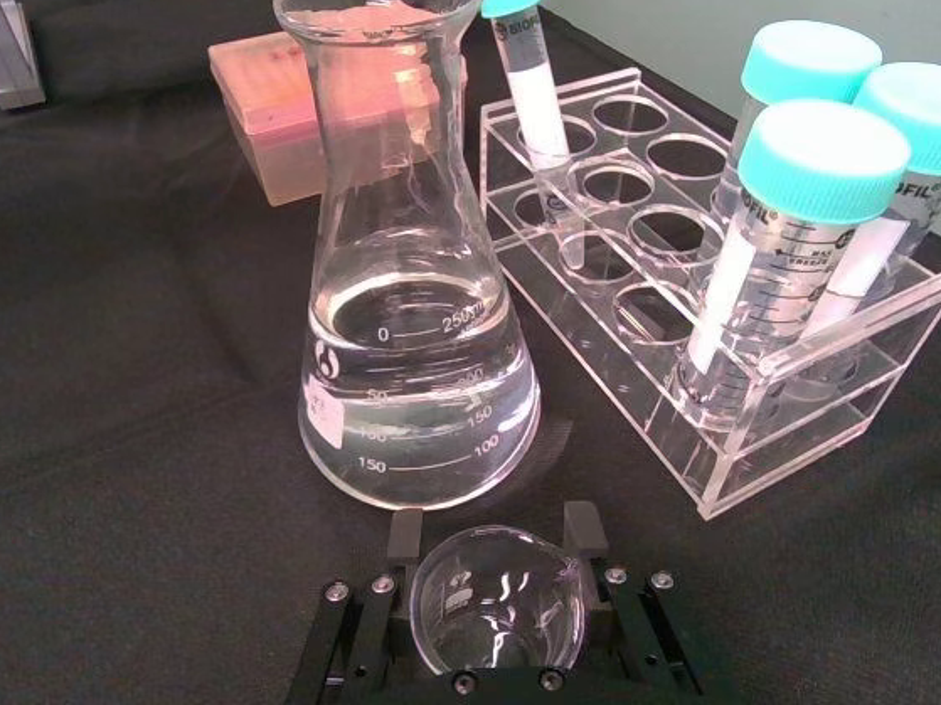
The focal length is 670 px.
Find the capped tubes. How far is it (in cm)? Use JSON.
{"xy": [807, 201], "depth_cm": 14.6}
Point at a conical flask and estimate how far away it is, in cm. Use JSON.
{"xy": [411, 320], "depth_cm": 18.0}
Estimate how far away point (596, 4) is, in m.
0.878
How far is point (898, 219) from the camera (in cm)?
17.1
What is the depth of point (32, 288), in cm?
29.9
